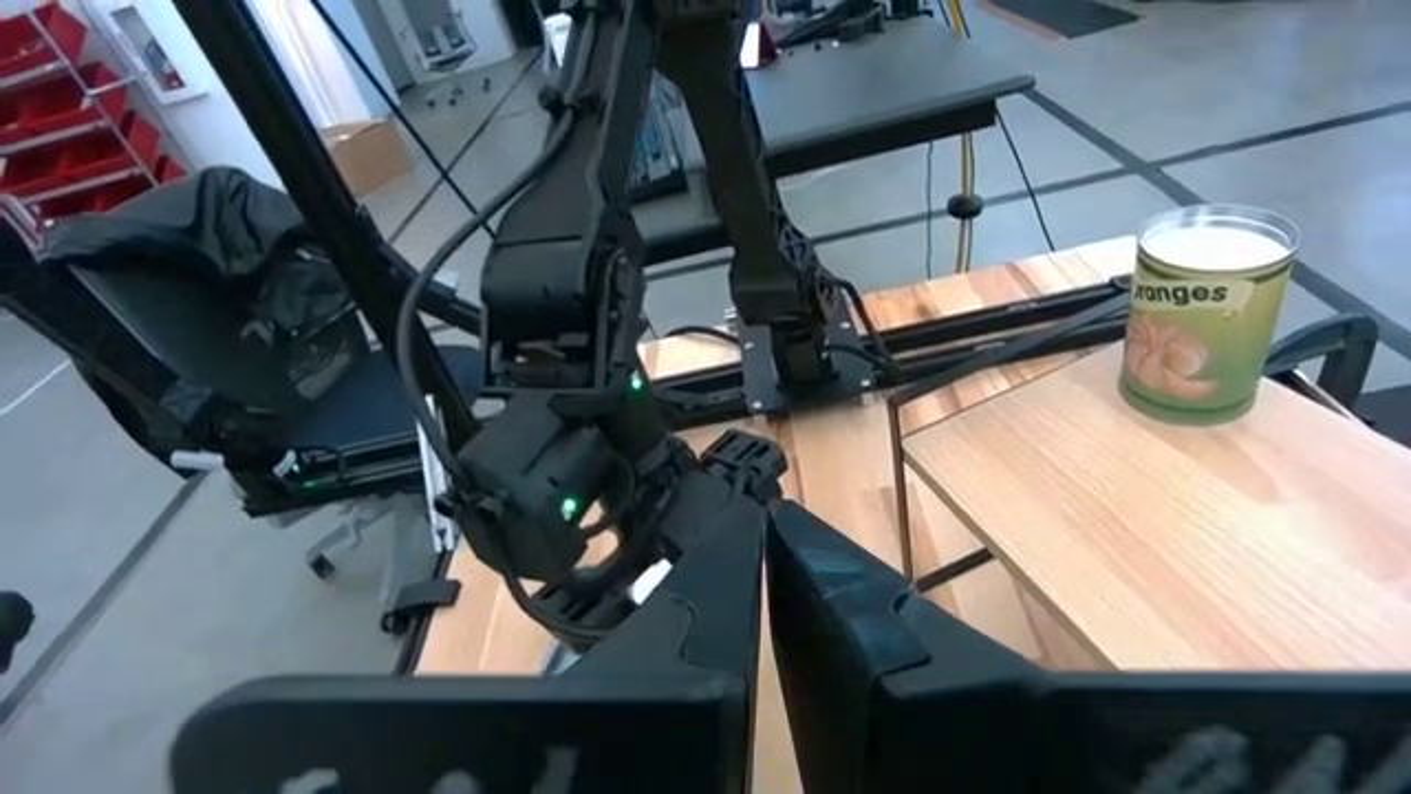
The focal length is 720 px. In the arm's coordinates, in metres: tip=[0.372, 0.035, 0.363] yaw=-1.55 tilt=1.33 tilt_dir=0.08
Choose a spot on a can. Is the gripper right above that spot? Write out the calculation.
Can: at (1218, 250)
Where the gripper would land: below the image
Gap right in the image ≈ 0.227 m
Gap up in the image ≈ 0.252 m
Image right, in the arm's axes = (cos(yaw), sin(yaw)) = (cos(-1.55), sin(-1.55)) = (0.021, -1.000)
Image up, in the arm's axes = (-sin(yaw), cos(yaw)) = (1.000, 0.021)
Move = gap right * image right + gap up * image up = 0.227 * (0.021, -1.000) + 0.252 * (1.000, 0.021) = (0.257, -0.222) m
Target = tip + move = (0.372, 0.035) + (0.257, -0.222) = (0.629, -0.187) m
Distance to move = sqrt(0.257^2 + (-0.222)^2) = 0.340 m
Lined up (within 0.02 m)? 0.340 >= 0.02, so no
